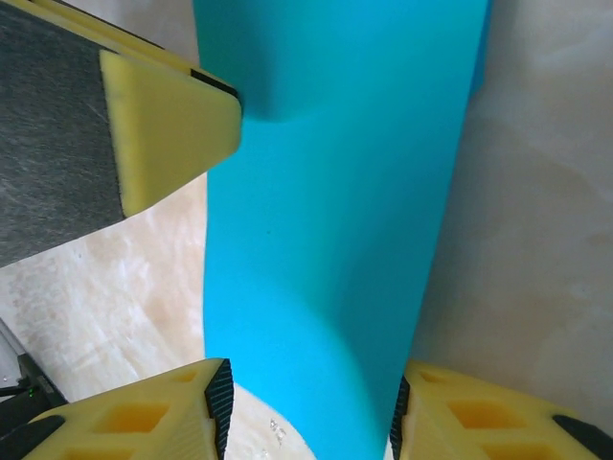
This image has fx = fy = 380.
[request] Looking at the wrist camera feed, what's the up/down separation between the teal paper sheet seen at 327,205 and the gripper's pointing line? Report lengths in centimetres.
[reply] 3.3 centimetres up
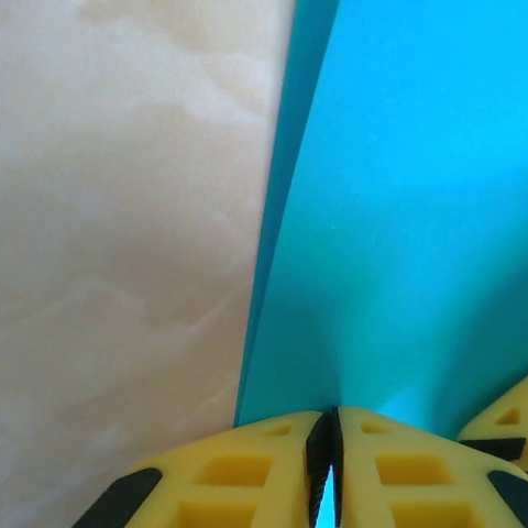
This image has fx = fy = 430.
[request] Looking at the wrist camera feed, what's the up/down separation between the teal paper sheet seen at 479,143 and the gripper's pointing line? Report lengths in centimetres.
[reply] 5.6 centimetres up
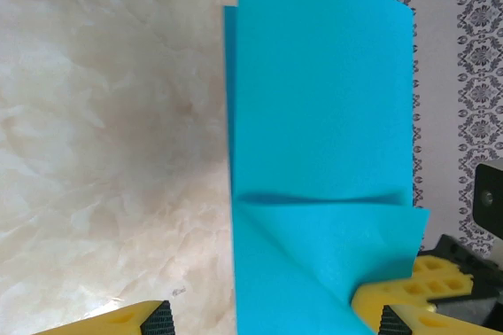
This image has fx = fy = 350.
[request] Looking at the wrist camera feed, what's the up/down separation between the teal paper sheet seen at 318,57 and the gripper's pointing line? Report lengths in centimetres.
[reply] 5.7 centimetres up
